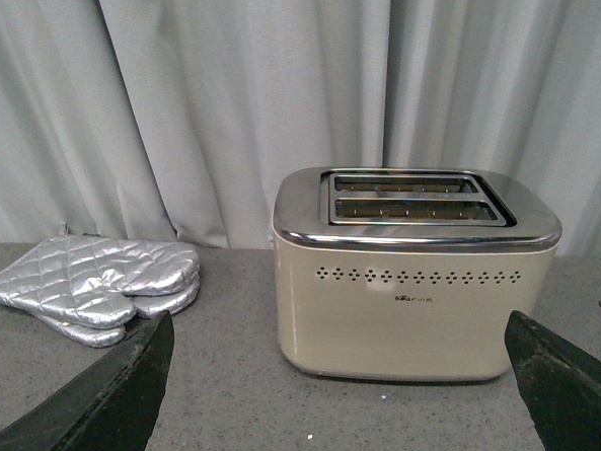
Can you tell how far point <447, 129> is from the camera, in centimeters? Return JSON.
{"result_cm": 57.5}
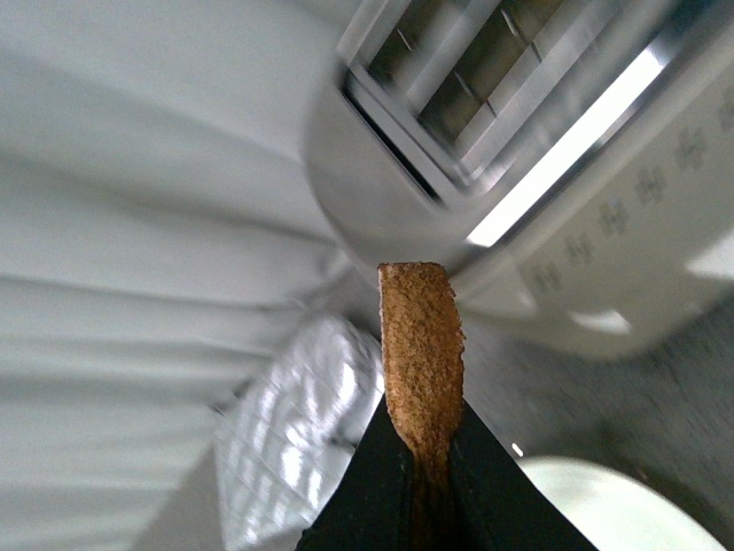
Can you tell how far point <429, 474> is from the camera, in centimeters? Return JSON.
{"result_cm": 7.4}
